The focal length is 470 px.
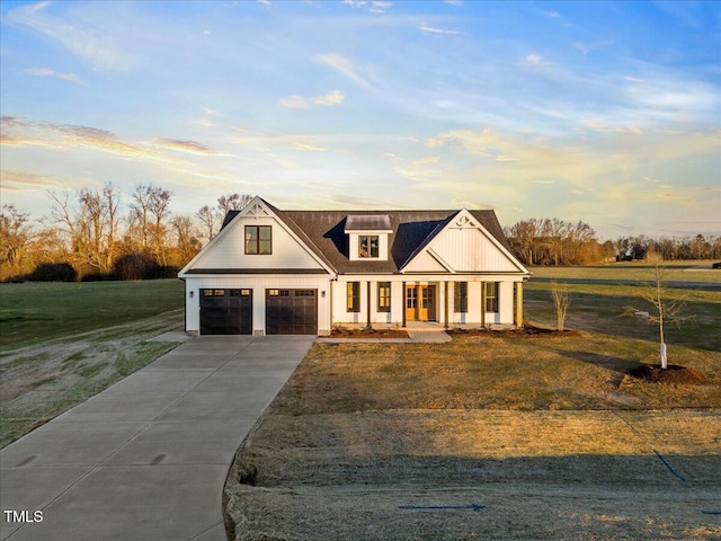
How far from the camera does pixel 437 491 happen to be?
286 inches

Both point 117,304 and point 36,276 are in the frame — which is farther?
point 36,276

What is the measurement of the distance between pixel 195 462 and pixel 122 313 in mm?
28056

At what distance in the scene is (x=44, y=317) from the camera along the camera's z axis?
31.7 m

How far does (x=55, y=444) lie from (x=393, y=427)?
7.01 metres

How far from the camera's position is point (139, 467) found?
8484 millimetres

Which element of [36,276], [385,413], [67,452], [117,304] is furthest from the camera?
[36,276]

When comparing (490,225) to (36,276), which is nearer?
(490,225)

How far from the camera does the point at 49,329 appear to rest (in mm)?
26562

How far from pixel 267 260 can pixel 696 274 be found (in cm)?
6970

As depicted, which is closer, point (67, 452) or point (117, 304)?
point (67, 452)

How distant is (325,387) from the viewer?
13.9 meters

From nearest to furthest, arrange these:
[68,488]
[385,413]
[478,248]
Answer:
[68,488] → [385,413] → [478,248]

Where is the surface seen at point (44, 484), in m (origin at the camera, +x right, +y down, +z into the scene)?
(-5.25, 3.55, 7.87)

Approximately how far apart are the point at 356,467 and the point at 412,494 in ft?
5.29

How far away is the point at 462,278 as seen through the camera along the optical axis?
2361 cm

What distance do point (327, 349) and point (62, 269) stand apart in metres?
65.1

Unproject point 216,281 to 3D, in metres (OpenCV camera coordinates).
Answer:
(-6.71, 0.50, 22.12)

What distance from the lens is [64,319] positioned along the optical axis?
30578 mm

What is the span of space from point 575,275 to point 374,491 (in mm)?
72538

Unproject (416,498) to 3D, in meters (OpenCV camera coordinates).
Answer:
(0.81, 3.31, 6.88)

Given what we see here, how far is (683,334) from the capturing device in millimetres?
22656

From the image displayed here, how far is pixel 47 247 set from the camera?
2815 inches
